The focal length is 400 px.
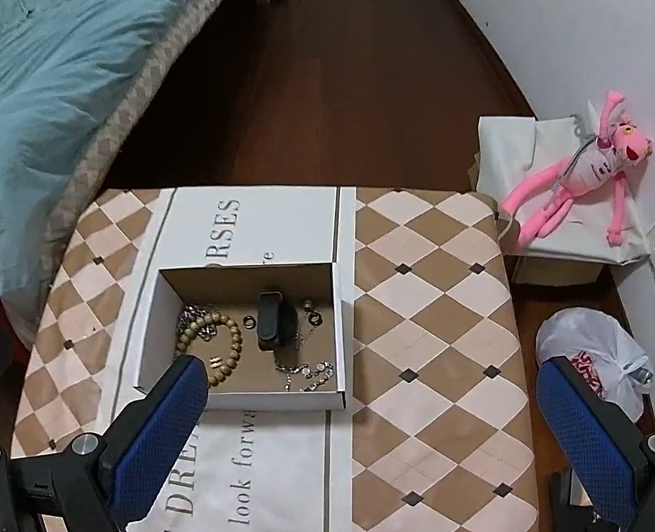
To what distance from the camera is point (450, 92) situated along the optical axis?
52.68 inches

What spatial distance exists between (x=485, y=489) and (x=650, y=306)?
25.64 inches

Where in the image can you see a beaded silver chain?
(310, 375)

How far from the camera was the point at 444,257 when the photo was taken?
0.43 metres

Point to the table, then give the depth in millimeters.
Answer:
(439, 292), 410 millimeters

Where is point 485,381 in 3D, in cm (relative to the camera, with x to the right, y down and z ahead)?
(15.1, 11.4, 35.4)

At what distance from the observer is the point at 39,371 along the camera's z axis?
377 mm

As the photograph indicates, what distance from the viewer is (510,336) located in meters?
0.38

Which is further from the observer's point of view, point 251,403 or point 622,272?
point 622,272

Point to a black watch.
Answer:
(272, 320)

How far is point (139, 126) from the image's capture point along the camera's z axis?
4.327 ft

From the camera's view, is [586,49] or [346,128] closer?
[586,49]

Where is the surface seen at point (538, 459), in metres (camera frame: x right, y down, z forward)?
(0.424, 0.412, 0.669)

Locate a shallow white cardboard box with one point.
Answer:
(344,324)

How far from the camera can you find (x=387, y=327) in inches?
15.49

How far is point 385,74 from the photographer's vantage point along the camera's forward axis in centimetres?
140.8

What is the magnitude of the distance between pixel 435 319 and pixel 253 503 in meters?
0.26

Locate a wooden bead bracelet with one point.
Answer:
(220, 343)

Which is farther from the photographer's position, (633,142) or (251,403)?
(633,142)

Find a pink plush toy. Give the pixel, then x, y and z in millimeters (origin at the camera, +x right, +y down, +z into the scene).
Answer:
(587, 176), at (556, -191, 708)

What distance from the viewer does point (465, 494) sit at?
0.978 ft

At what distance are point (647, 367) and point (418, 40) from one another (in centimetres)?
161.4

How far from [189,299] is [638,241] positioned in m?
0.84
